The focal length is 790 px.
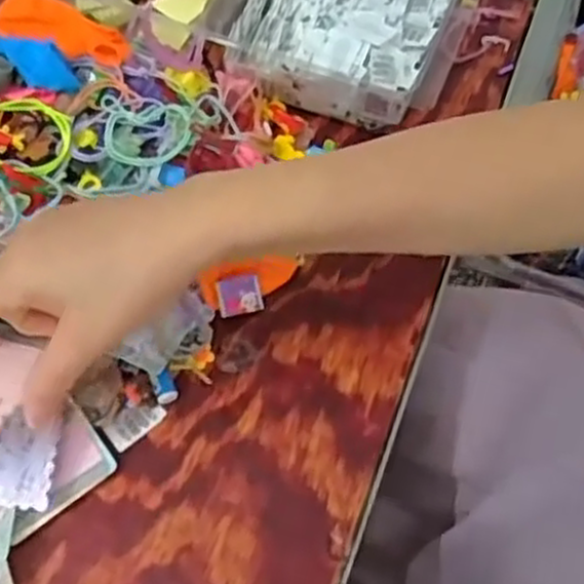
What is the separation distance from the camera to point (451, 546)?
51.6 centimetres

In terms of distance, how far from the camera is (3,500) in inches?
15.72

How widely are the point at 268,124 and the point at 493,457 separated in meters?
0.26

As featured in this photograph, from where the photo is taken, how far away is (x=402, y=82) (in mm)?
528

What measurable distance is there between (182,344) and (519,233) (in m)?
0.20

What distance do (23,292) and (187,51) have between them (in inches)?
9.80

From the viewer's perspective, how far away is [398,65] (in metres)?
0.53

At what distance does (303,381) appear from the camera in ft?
1.49

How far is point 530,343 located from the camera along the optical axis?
0.54m

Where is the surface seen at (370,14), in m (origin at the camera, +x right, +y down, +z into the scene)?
(0.055, -0.196, 0.542)

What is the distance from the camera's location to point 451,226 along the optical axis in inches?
14.87

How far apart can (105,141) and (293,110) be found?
0.14m

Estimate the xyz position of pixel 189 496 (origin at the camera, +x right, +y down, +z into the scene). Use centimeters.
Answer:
(-5.4, 10.4, 42.6)

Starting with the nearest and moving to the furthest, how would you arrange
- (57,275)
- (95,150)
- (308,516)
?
(57,275)
(308,516)
(95,150)

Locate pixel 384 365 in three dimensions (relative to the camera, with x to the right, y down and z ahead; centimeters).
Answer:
(5.3, 4.1, 46.5)

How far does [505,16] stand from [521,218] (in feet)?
0.96

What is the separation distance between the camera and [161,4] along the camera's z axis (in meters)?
0.58

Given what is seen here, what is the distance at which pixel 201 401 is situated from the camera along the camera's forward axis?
17.72 inches

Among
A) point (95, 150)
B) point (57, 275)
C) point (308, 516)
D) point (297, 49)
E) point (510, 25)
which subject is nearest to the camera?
point (57, 275)

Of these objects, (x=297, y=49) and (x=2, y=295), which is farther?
(x=297, y=49)

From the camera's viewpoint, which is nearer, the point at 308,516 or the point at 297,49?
the point at 308,516

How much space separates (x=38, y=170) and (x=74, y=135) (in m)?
0.03

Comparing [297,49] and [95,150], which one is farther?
[297,49]
